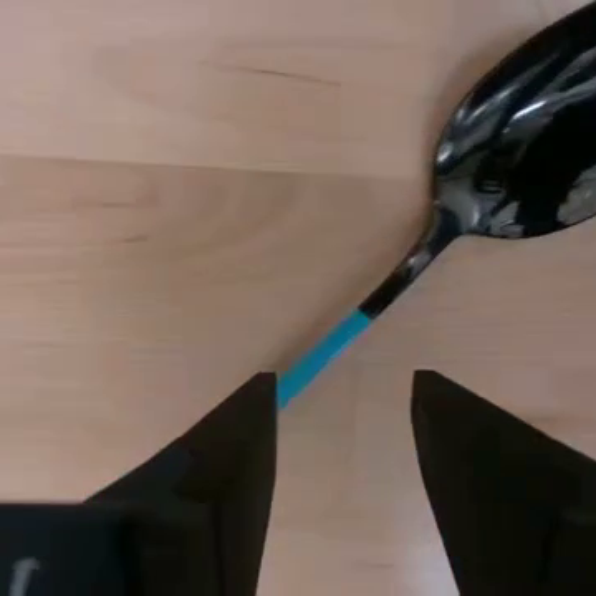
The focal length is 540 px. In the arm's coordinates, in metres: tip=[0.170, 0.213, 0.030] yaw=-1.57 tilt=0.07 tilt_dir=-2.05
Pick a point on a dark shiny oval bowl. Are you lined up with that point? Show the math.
Dark shiny oval bowl: at (537, 141)
Going straight down, the gripper lands at: (325, 330)
Error right in the image ≈ 0.039 m
Error up in the image ≈ 0.048 m
Image right, in the arm's axes = (cos(yaw), sin(yaw)) = (cos(-1.57), sin(-1.57)) = (0.001, -1.000)
Image up, in the arm's axes = (-sin(yaw), cos(yaw)) = (1.000, 0.001)
Move = error right * image right + error up * image up = 0.039 * (0.001, -1.000) + 0.048 * (1.000, 0.001) = (0.048, -0.039) m
Goal = tip + move = (0.170, 0.213) + (0.048, -0.039) = (0.218, 0.174) m
Length of the move = sqrt(0.048^2 + (-0.039)^2) = 0.062 m
Lined up (within 0.02 m)? 0.062 >= 0.02, so no
